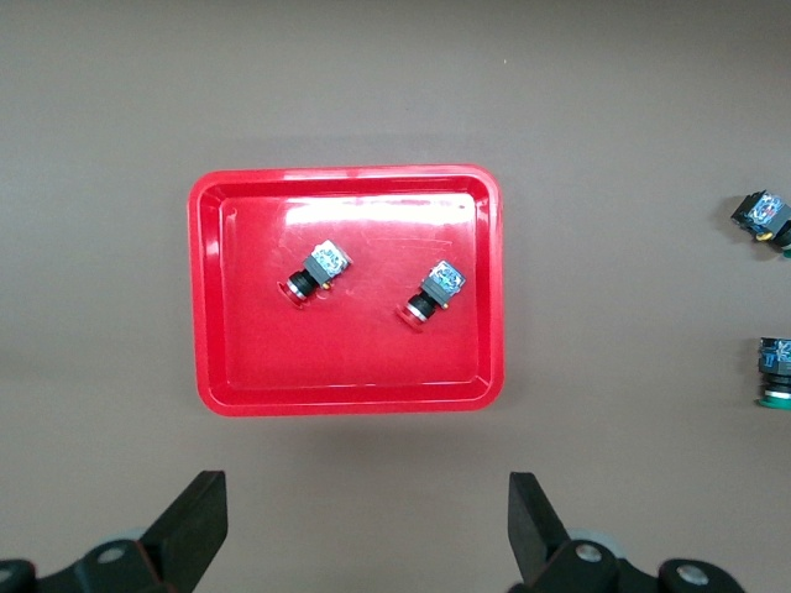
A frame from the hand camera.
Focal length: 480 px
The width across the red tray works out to 33 centimeters.
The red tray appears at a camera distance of 54 centimeters.
